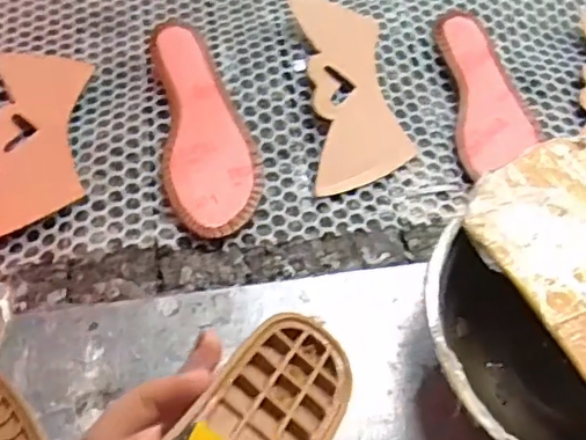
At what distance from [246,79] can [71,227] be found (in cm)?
21.1

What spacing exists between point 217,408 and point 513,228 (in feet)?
0.805

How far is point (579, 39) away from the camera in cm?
67.8

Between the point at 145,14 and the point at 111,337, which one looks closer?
the point at 111,337

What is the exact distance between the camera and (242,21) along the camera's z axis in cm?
66.3

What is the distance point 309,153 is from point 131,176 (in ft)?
0.507

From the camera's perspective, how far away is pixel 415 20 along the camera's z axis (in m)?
0.669

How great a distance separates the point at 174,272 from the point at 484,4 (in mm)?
441

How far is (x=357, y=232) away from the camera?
530mm

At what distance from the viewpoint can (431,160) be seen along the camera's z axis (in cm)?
58.0

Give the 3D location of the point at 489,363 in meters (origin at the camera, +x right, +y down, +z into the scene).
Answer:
(0.132, 0.096, 0.429)

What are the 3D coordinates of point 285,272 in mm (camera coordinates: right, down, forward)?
(-6, 41, 505)

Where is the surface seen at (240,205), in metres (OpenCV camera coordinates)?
(-0.042, -0.012, 0.520)

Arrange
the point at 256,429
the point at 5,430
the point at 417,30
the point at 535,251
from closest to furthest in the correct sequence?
the point at 256,429 < the point at 5,430 < the point at 535,251 < the point at 417,30

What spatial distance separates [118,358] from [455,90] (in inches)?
15.63

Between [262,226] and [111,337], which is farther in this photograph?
[262,226]

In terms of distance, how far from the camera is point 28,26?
2.122 feet

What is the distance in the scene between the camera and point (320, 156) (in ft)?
1.858

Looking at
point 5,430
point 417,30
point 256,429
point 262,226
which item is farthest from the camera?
point 417,30

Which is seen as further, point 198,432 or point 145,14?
point 145,14

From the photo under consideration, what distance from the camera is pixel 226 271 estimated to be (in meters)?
0.501

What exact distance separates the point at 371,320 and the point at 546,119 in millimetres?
293

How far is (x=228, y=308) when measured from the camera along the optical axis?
0.453 meters
